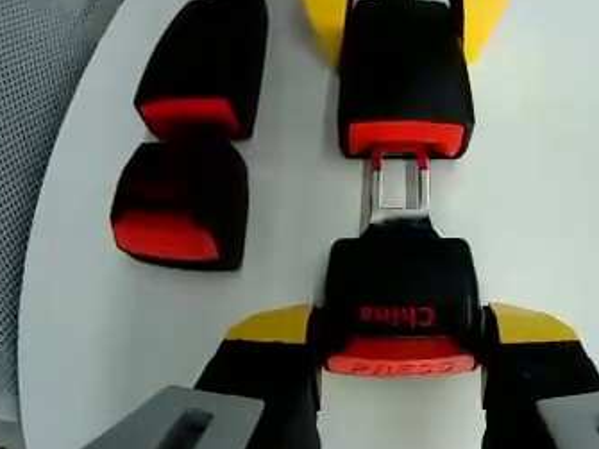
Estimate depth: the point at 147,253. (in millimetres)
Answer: Estimated at 135 millimetres.
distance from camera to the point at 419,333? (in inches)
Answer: Approximately 4.2 inches.
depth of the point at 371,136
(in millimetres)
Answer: Somewhere near 131 millimetres.
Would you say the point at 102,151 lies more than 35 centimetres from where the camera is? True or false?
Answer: false
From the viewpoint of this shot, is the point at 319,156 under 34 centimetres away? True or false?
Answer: true
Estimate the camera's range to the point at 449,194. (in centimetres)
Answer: Roughly 14.2 centimetres from the viewpoint.
